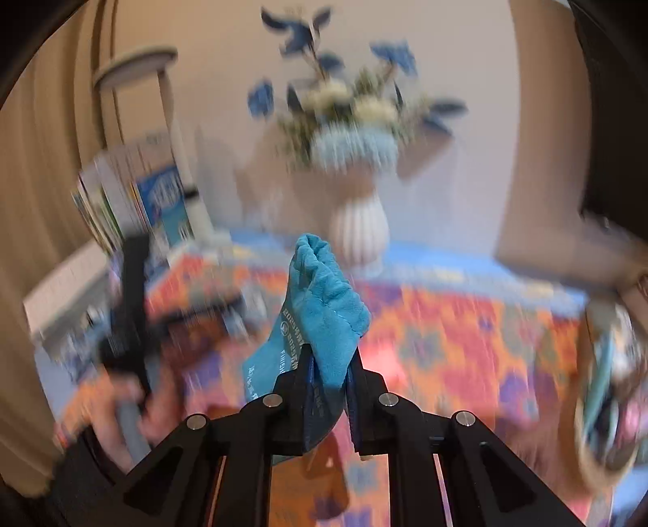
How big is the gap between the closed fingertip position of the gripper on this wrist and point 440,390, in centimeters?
15.7

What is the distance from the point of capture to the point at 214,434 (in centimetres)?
6.3

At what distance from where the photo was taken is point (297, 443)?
0.206 ft

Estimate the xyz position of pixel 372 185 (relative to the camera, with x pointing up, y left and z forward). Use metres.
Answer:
(0.138, -0.062, 0.313)

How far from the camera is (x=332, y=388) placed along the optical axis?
10.2cm

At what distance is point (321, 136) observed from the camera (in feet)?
0.837

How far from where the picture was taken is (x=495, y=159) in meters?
0.288

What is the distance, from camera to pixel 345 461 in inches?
6.95

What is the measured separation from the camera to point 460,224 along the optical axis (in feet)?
1.253

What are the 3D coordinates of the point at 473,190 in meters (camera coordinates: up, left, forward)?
(0.159, -0.242, 0.337)

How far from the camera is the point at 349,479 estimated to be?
0.163 meters

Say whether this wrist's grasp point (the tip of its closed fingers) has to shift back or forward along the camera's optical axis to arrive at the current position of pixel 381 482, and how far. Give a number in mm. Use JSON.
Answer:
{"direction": "forward", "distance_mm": 28}

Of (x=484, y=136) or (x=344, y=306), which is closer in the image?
(x=344, y=306)

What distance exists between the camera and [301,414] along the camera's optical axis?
7.3 cm

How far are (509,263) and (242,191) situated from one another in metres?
0.553

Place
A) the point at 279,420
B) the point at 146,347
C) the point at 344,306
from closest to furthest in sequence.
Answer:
the point at 279,420
the point at 344,306
the point at 146,347

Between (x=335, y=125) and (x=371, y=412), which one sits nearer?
(x=371, y=412)

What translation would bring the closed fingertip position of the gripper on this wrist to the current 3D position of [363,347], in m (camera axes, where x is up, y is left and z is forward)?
(-0.030, -0.040, 0.142)

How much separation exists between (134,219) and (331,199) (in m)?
0.423

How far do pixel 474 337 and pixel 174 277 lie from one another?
49.3cm

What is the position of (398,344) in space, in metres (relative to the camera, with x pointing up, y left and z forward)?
(-0.064, -0.081, 0.269)

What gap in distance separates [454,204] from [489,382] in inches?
11.40

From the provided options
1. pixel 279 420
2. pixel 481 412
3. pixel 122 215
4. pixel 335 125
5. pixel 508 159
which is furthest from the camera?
pixel 122 215

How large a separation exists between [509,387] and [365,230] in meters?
0.266

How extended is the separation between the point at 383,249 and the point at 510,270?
0.241m

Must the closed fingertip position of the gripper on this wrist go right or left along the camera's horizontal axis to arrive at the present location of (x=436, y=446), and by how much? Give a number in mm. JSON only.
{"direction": "right", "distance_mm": 33}

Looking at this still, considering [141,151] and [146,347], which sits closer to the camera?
[146,347]
